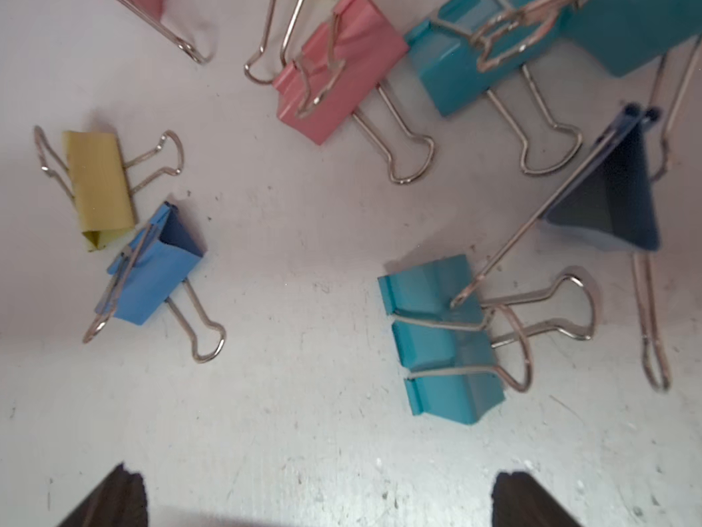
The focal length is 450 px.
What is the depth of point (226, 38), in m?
0.210
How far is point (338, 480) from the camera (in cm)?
18.6
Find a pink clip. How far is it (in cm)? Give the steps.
Position in the image: (372, 48)
Edges: (286, 124), (383, 15)
Apparent size = sqrt((383 - 286)^2 + (124 - 15)^2) = 146 px
Physical size ≈ 5.2 cm
Depth = focal length * physical size / apparent size = 450 * 5.2 / 146 = 16.0 cm
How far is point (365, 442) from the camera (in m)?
0.181
